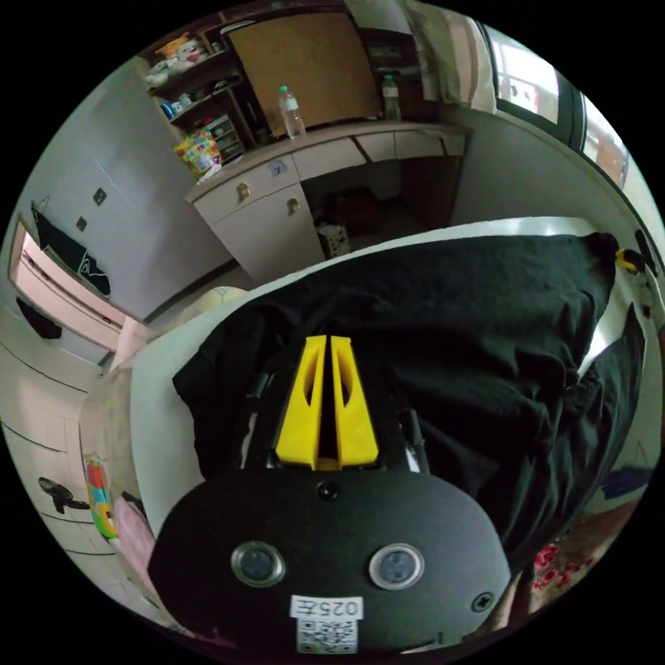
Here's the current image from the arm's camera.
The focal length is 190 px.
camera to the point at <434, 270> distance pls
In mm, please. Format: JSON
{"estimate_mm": 173}

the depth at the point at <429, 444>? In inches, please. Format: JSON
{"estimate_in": 4.8}

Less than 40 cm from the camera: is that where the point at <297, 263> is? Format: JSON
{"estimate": false}

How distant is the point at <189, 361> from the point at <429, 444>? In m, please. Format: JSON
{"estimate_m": 0.242}

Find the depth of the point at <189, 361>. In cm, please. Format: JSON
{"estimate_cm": 17.5}

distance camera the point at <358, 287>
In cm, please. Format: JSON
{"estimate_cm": 18.3}

